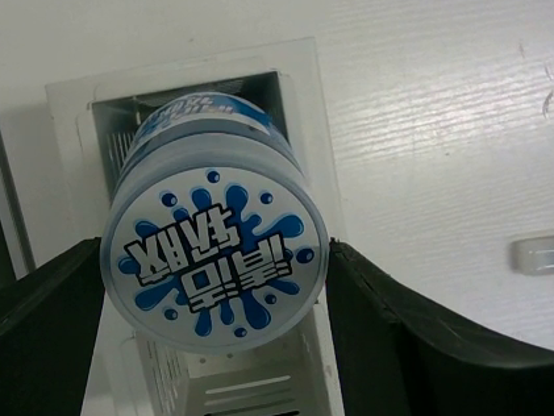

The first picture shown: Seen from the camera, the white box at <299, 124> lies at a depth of 203 millimetres.
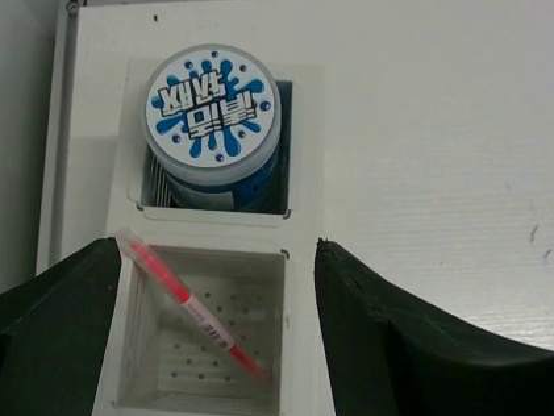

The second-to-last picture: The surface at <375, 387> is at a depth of 99 millimetres.
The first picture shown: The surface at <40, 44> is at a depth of 309 millimetres.
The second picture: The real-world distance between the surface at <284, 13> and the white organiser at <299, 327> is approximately 293 millimetres.
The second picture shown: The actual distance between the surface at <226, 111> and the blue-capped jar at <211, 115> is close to 7 millimetres.
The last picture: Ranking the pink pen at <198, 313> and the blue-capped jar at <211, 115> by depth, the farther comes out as the pink pen.
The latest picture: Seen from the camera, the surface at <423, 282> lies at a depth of 378 millimetres.
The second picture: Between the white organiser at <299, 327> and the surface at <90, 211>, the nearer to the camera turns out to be the white organiser at <299, 327>.
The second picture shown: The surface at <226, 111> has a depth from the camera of 228 millimetres.
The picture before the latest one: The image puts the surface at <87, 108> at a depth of 194 millimetres.
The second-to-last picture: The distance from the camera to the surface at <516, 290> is 359 millimetres.
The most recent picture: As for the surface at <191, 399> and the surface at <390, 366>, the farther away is the surface at <191, 399>.
